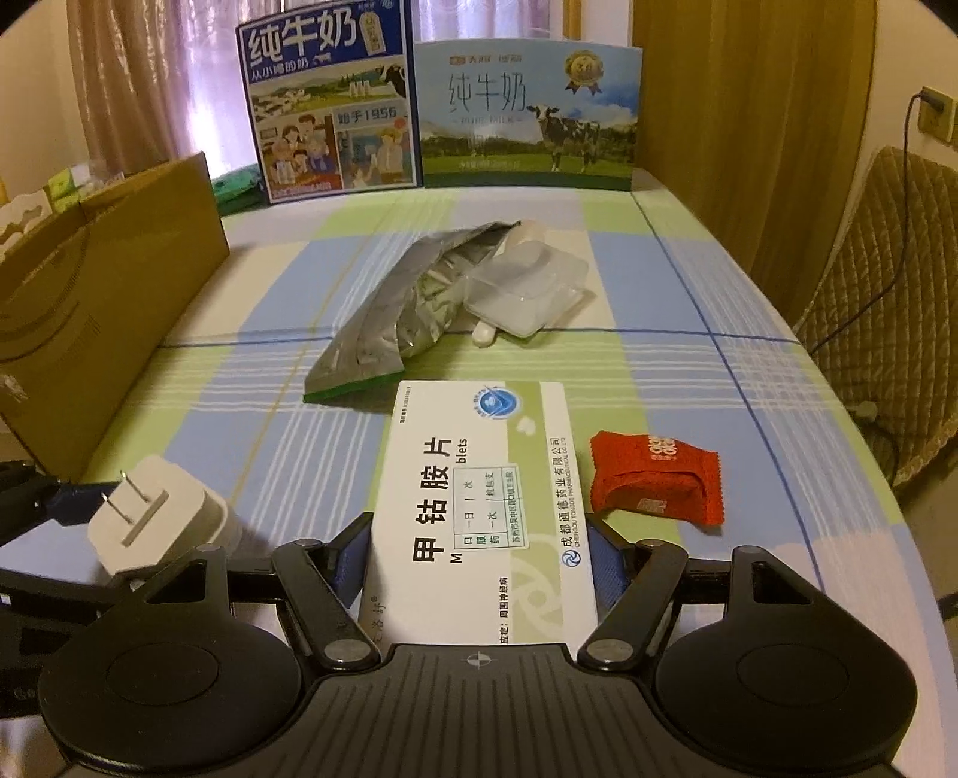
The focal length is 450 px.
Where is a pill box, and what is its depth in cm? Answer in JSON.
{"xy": [479, 508], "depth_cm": 13.3}
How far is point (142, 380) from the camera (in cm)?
28.9
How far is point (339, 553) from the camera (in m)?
0.103
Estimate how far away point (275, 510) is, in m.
0.209
